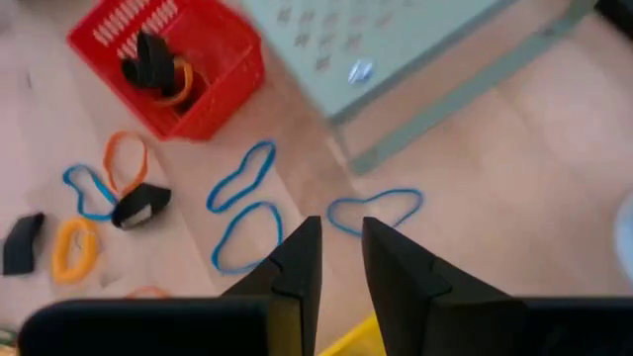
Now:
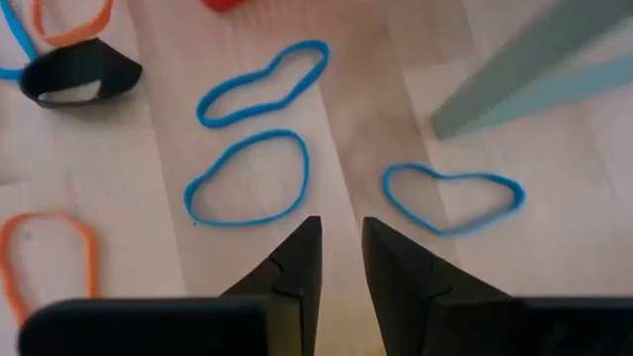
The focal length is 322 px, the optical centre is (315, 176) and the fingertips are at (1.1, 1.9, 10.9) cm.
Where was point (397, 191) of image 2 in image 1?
[339, 218]
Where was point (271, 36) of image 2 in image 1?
[238, 146]
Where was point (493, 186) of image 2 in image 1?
[402, 196]
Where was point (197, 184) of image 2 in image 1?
[218, 249]
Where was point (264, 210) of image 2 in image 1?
[261, 253]
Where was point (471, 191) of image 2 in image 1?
[388, 204]
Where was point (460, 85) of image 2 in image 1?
[363, 136]
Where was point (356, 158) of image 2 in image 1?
[308, 204]
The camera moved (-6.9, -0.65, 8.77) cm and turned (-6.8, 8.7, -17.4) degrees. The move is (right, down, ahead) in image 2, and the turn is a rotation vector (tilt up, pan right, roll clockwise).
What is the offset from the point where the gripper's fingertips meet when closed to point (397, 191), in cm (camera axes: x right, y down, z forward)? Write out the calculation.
Match in image 1: (339, 218)
Lens distortion: small
With the camera's turn undone = (339, 218) rotated by (6.8, -8.7, 17.4) degrees = (283, 178)
Shift in x = 283 − 397 = -114 px
Pixels from centre = 283 − 315 = -32 px
Depth = (focal length × move right − pixels from centre × move ahead) / shift = (322 × (-6.9) − (-32) × 8.77) / (-114) = (-2221.8 − (-280.64)) / (-114) = -1941.16 / (-114) = 17.0 cm
Right of the camera = (x − centre x) × depth / focal length = (397 − 315) × 17.0 / 322 = 4.3 cm
Down from the camera = (y − centre y) × depth / focal length = (191 − 176) × 17.0 / 322 = 0.8 cm
From the fingertips = (right, down, depth) − fingertips = (4.3, 0.8, 17.0) − (1.1, 1.9, 10.9) = (3.2, -1.1, 6.1) cm
Would closing now pinch that exact spot? no
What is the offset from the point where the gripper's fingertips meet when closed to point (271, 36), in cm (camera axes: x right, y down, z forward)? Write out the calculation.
Match in image 1: (238, 146)
Lens distortion: small
With the camera's turn undone = (238, 146) rotated by (6.8, -8.7, 17.4) degrees = (202, 74)
Shift in x = 202 − 271 = -69 px
Pixels from centre = 202 − 315 = -113 px
Depth = (focal length × move right − pixels from centre × move ahead) / shift = (322 × (-6.9) − (-113) × 8.77) / (-69) = (-2221.8 − (-991.01)) / (-69) = -1230.79 / (-69) = 17.8 cm
Right of the camera = (x − centre x) × depth / focal length = (271 − 315) × 17.8 / 322 = -2.4 cm
Down from the camera = (y − centre y) × depth / focal length = (36 − 176) × 17.8 / 322 = -7.7 cm
From the fingertips = (right, down, depth) − fingertips = (-2.4, -7.7, 17.8) − (1.1, 1.9, 10.9) = (-3.5, -9.6, 6.9) cm
Would closing now pinch that exact spot? no
